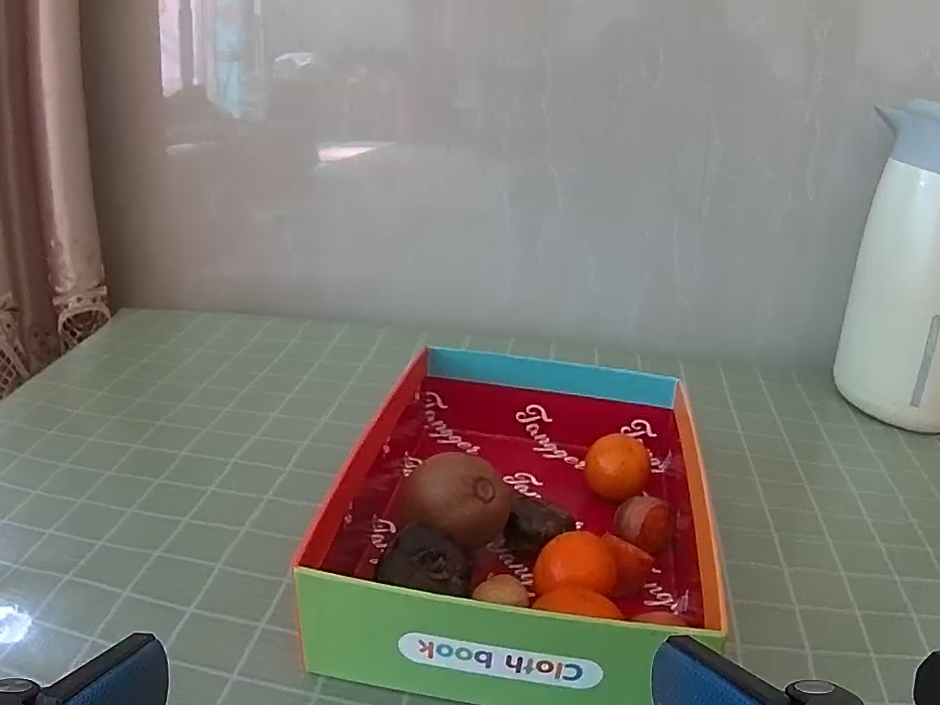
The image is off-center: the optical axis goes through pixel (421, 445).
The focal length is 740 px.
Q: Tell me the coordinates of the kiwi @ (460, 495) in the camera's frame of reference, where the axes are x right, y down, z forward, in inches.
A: (0.8, 0.6, 13.0)
